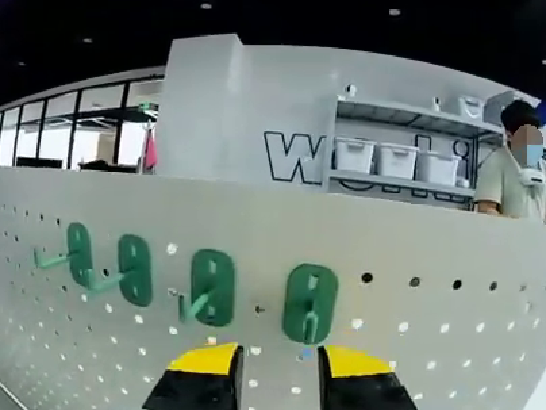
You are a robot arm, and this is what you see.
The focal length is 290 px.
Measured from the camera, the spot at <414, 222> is 0.126 m away.
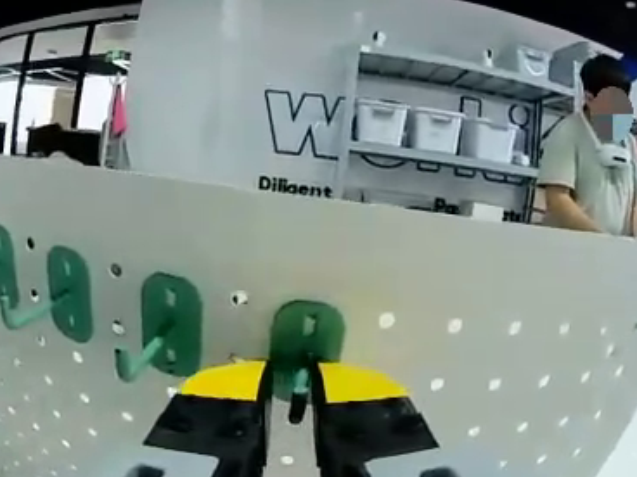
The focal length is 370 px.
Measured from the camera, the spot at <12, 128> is 3.089 m away.
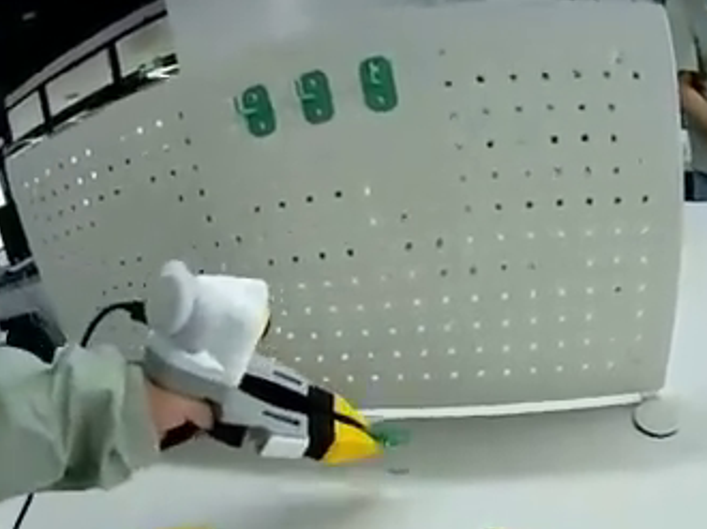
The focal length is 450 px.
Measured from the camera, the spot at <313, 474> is 0.381 m away.
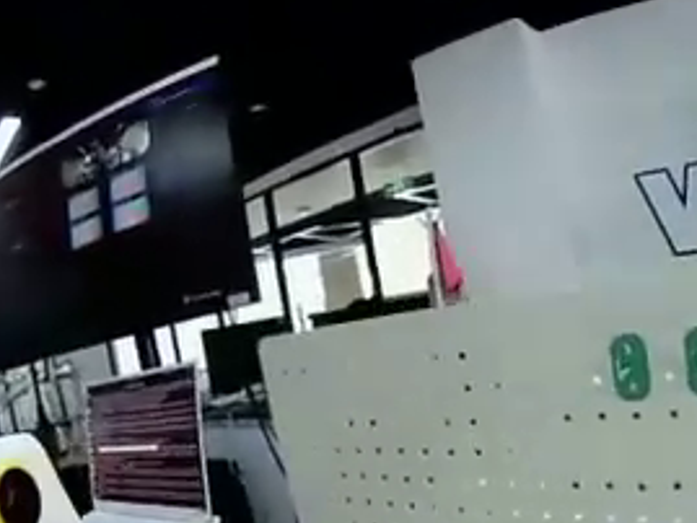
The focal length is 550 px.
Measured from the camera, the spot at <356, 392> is 0.476 m away.
